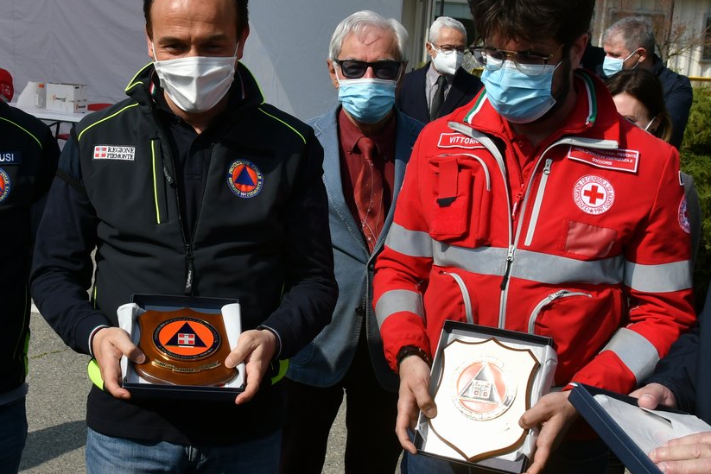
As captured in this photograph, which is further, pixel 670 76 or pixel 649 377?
pixel 670 76

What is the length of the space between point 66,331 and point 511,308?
1053 mm

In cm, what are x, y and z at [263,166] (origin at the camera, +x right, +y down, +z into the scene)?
(-23, -18, 218)

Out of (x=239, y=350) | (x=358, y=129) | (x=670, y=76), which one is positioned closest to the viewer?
(x=239, y=350)

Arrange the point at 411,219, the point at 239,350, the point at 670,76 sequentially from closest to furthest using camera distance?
the point at 239,350, the point at 411,219, the point at 670,76

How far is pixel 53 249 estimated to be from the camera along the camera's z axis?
7.07ft

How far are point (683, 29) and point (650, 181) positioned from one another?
23.8 meters

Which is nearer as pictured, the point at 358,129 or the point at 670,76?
the point at 358,129

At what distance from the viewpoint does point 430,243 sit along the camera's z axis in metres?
2.40

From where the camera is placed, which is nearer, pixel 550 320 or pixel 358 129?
pixel 550 320

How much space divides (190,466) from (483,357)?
738mm

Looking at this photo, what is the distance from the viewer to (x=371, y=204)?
3153 millimetres

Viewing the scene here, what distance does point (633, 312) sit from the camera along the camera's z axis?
2228 millimetres

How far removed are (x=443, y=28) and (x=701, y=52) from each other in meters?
21.8

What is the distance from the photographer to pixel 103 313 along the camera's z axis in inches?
84.2

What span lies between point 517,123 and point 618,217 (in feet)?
1.08

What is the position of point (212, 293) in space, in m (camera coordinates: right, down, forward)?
(-0.34, 0.14, 2.10)

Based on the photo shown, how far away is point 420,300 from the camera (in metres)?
2.39

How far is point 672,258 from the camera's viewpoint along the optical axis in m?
2.20

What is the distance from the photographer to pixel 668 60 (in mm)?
23968

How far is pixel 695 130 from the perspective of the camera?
6810 mm

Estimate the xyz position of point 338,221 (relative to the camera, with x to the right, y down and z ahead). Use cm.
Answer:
(-6, -5, 306)

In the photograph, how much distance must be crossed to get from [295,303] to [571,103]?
0.83m
